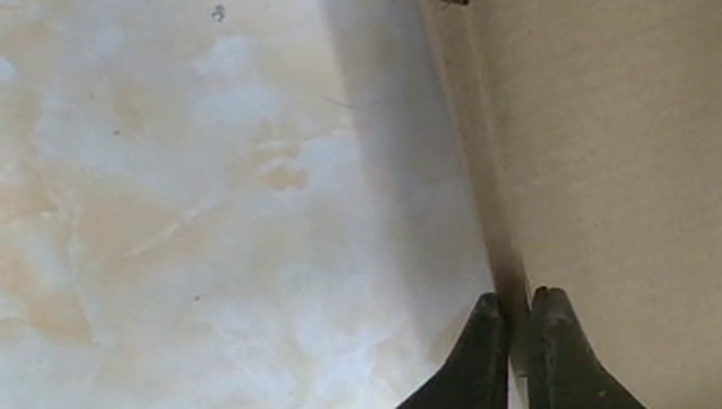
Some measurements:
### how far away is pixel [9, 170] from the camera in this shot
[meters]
0.155 meters.

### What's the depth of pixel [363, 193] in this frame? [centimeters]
16.4 centimeters.

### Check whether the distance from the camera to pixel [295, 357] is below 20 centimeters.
Yes.

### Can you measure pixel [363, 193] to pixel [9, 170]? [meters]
0.056 meters.

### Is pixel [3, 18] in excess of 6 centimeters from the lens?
Yes.

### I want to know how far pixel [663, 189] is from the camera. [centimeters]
16.9 centimeters.

